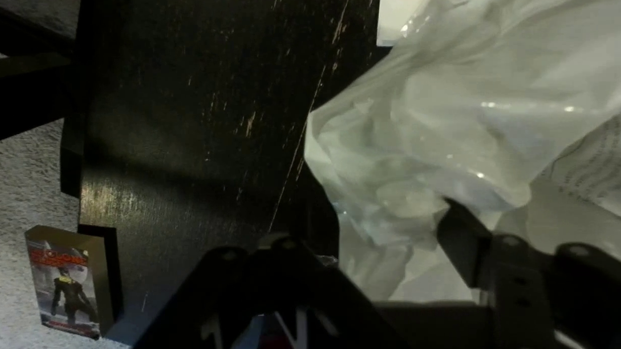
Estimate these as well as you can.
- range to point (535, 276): 9.7 cm
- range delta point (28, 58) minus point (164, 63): 16.8 cm
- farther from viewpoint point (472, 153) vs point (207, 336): point (472, 153)
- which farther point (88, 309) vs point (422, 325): point (88, 309)
